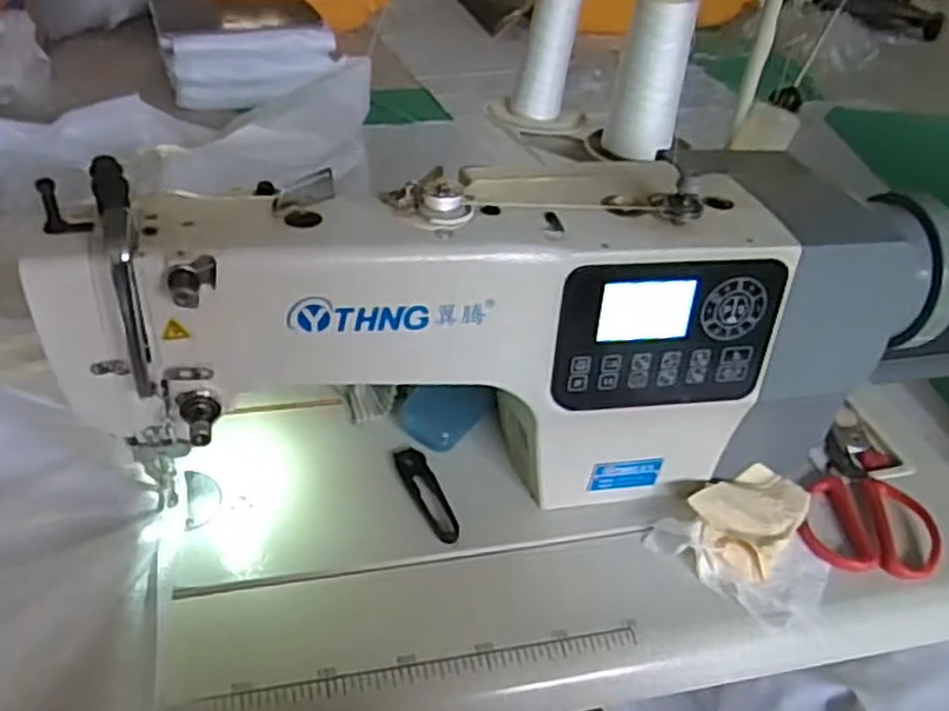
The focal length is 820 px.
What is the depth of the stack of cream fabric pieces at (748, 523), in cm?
62.1
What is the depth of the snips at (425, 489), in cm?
62.3
